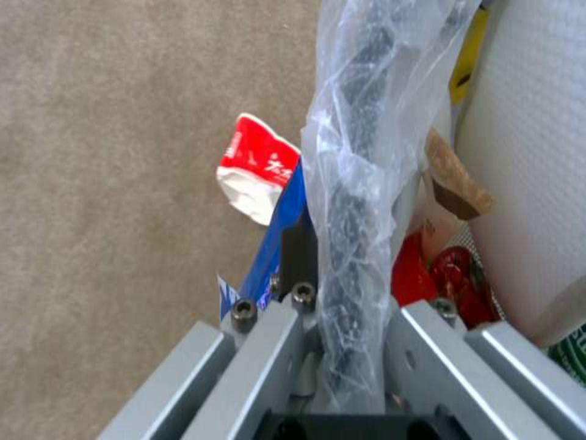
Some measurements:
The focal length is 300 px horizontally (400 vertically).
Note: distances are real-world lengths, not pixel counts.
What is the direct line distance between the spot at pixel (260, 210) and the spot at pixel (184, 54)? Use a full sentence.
The estimated distance from the spot at pixel (184, 54) to the spot at pixel (260, 210) is 27.1 centimetres.

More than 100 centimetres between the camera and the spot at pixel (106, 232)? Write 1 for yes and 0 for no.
0

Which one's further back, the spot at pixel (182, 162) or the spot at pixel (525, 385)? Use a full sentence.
As for the spot at pixel (182, 162) and the spot at pixel (525, 385), the farther away is the spot at pixel (182, 162).

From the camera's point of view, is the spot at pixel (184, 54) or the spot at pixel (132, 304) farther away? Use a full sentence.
Checking the spot at pixel (132, 304) against the spot at pixel (184, 54), the farther from the camera turns out to be the spot at pixel (184, 54).

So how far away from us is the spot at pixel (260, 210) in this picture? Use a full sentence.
Seen from the camera, the spot at pixel (260, 210) lies at a depth of 43.3 centimetres.

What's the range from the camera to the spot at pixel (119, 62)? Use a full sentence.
The spot at pixel (119, 62) is at a depth of 49.6 centimetres.

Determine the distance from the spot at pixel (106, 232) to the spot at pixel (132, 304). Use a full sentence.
As the crow flies, the spot at pixel (106, 232) to the spot at pixel (132, 304) is 9.2 centimetres.

